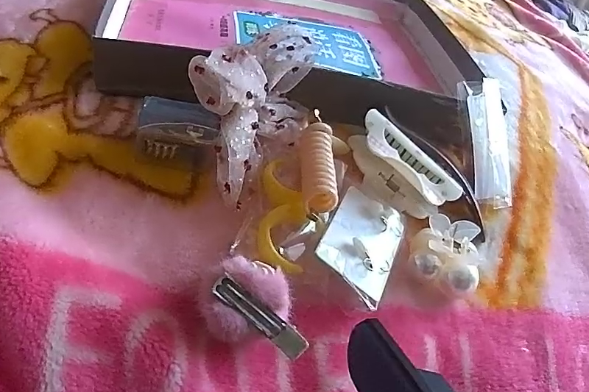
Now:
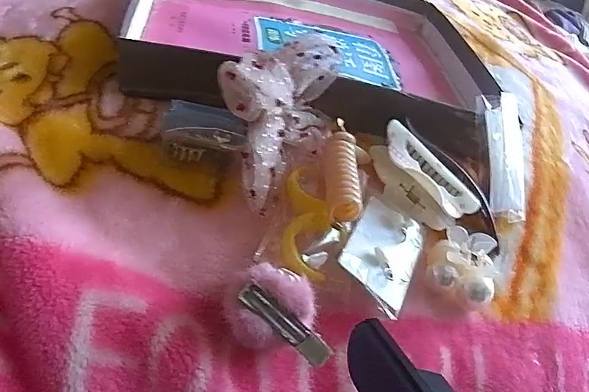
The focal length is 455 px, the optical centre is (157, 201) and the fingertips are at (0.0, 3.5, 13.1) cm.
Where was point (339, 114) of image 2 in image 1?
[316, 105]
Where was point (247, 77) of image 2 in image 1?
[215, 71]
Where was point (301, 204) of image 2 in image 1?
[277, 197]
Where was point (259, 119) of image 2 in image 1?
[232, 112]
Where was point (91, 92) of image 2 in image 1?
[68, 92]
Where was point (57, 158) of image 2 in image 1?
[33, 158]
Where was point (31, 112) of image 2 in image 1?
[8, 114]
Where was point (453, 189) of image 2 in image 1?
[435, 176]
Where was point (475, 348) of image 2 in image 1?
[461, 337]
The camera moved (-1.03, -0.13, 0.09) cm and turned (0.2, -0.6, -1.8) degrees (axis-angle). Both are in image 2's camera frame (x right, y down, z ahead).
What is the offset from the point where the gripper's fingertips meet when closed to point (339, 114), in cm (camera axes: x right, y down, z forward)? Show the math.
Same point in image 1: (316, 105)
Lens distortion: too large to triangulate
Depth by eye ≈ 27.7 cm
Right of the camera ≈ 11.9 cm
Down from the camera ≈ -5.7 cm
From the fingertips = (right, down, depth) - fingertips = (11.9, -5.7, 27.7) - (0.0, 3.5, 13.1) = (11.9, -9.2, 14.6) cm
Would the fingertips close on that exact spot? no
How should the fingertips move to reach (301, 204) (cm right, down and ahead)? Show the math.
Same point in image 1: (277, 197)
Lens distortion: too large to triangulate
Depth by eye ≈ 22.9 cm
Right of the camera ≈ 7.5 cm
Down from the camera ≈ 0.2 cm
From the fingertips = (right, down, depth) - fingertips = (7.5, 0.2, 22.9) - (0.0, 3.5, 13.1) = (7.5, -3.3, 9.8) cm
Would the fingertips close on that exact spot? no
